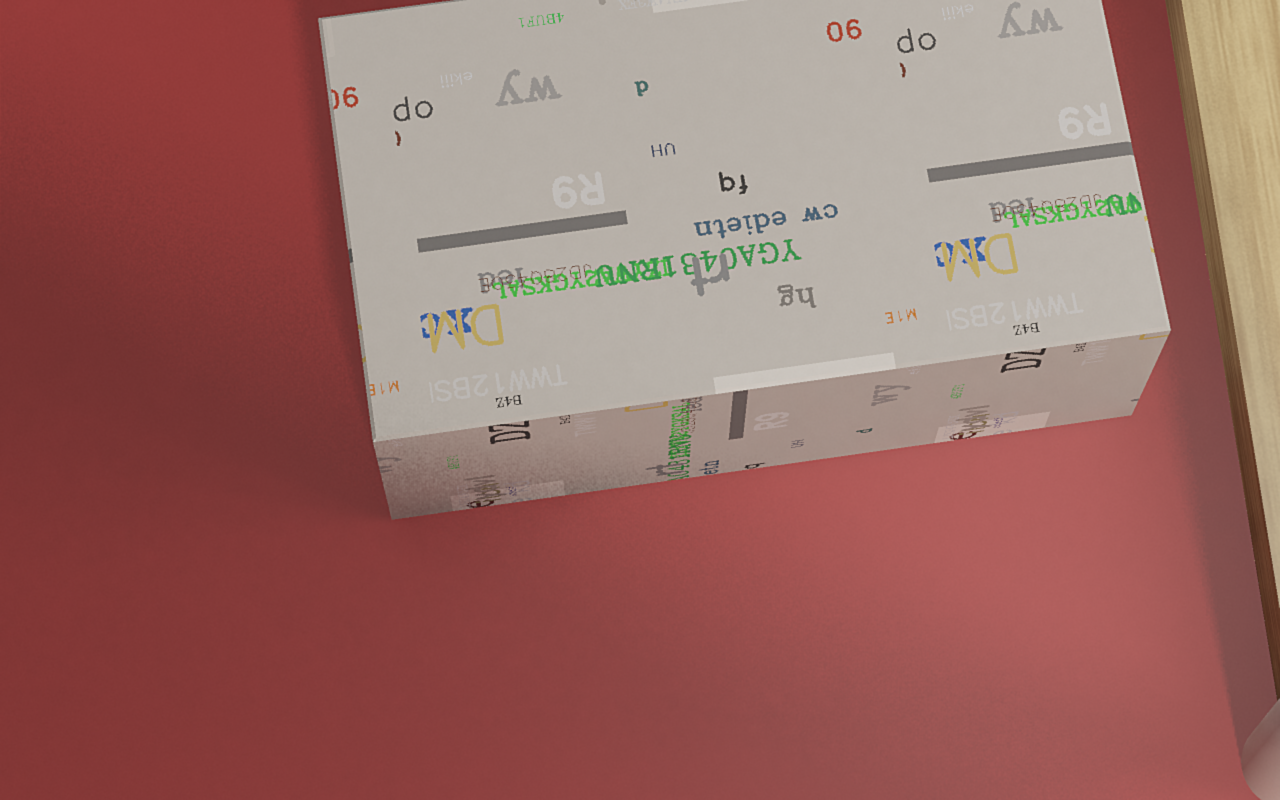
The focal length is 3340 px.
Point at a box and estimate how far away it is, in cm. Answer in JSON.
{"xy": [730, 234], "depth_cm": 70.9}
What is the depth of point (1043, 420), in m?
0.752
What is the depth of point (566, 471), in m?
0.735
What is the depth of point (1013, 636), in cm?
74.2
